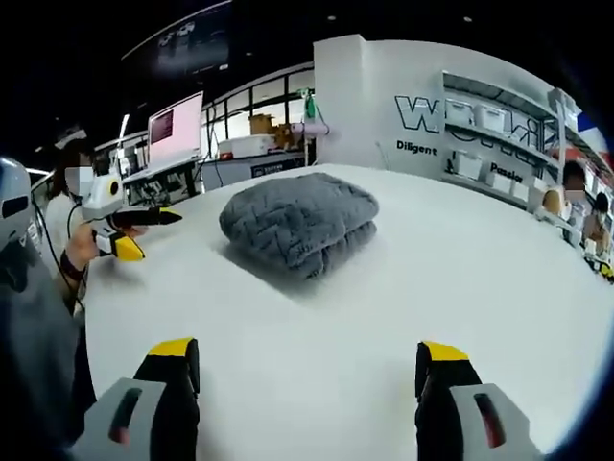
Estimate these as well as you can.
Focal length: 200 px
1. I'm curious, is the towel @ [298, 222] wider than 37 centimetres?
no
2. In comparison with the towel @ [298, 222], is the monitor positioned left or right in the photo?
left
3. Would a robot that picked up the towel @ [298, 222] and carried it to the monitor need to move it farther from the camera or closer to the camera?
farther
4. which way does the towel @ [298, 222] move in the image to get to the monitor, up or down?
up
